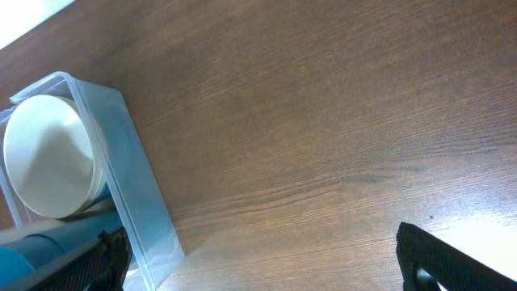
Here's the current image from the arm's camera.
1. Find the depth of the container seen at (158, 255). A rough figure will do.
I'd say 36cm.
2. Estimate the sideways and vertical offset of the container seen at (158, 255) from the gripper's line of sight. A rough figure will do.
13cm left and 21cm down.
